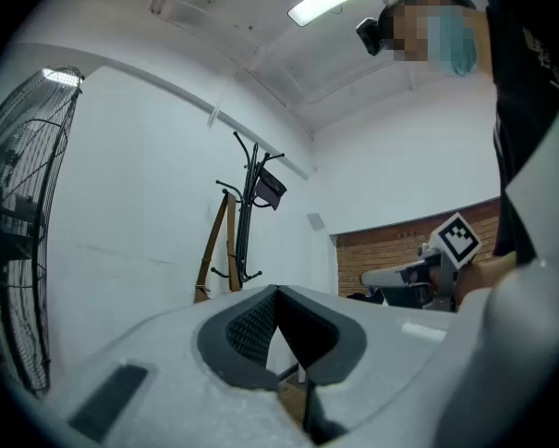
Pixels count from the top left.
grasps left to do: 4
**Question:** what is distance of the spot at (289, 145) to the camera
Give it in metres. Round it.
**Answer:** About 1.5m.

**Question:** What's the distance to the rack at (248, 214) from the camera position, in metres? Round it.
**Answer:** About 0.6m.

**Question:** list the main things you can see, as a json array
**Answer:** ["coat stand", "brown strap", "small dark bag", "black wire rack", "ceiling light", "white walls", "brick wall", "person", "black and white square marker", "gripper"]

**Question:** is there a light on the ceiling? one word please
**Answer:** yes

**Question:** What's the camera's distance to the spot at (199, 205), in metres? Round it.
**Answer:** About 0.7m.

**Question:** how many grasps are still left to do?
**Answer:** 4 grasps

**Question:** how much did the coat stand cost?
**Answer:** can't tell from the photo

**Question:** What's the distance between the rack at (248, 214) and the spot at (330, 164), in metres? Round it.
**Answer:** About 1.6m.

